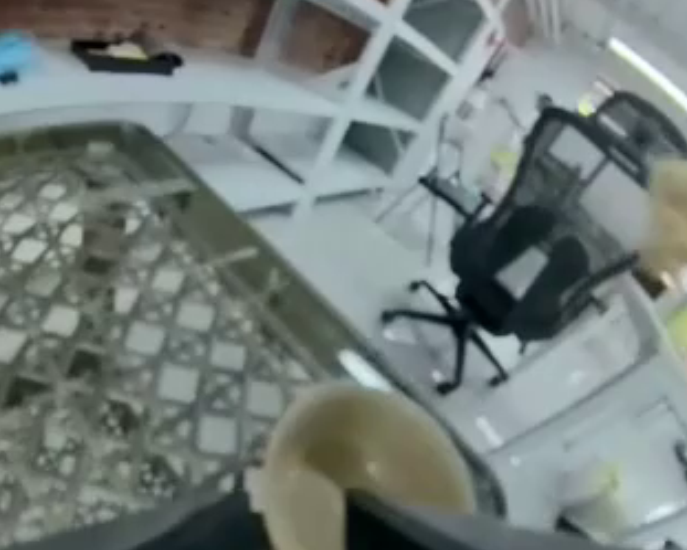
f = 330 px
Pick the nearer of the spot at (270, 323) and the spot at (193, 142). the spot at (270, 323)
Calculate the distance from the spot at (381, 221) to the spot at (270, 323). I'd say 6.6 ft.
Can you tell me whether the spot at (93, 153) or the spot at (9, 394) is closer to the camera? The spot at (9, 394).
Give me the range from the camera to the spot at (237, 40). 4.7 ft, roughly.
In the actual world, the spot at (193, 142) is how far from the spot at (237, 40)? That's roughly 1.8 ft.
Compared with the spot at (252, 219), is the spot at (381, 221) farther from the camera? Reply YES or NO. YES
